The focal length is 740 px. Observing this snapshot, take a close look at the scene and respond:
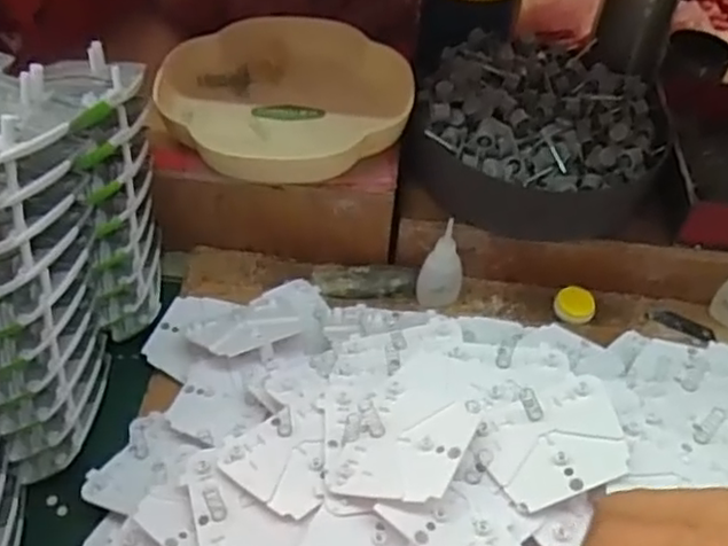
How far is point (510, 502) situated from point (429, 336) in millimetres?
138

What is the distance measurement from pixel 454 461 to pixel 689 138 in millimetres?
398

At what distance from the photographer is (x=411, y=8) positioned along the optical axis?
0.708m

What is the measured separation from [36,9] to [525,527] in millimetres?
558

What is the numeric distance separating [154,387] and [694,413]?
368mm

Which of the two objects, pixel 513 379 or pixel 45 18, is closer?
pixel 513 379

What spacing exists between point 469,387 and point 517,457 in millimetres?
56

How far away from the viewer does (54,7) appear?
2.079ft

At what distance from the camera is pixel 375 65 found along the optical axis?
2.094ft

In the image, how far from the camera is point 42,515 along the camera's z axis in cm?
47.4

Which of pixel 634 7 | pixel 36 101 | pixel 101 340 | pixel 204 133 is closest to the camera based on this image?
pixel 36 101

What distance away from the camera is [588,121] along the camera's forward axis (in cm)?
61.6

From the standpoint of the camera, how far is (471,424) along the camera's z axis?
0.403m

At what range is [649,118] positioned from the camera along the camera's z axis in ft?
2.040

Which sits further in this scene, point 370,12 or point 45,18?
point 370,12

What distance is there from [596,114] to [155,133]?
0.357 meters

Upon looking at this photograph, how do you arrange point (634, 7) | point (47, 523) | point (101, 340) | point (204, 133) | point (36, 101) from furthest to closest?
point (634, 7)
point (204, 133)
point (101, 340)
point (47, 523)
point (36, 101)

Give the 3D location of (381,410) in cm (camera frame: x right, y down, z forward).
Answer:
(1.0, 7.9, 42.3)

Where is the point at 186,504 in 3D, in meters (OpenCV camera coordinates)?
(-0.101, 0.131, 0.417)

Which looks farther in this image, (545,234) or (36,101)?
(545,234)

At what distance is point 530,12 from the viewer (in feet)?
2.557

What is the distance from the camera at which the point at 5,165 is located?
0.371 meters

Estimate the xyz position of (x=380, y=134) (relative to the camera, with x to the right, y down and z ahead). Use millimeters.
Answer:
(12, -106, 574)
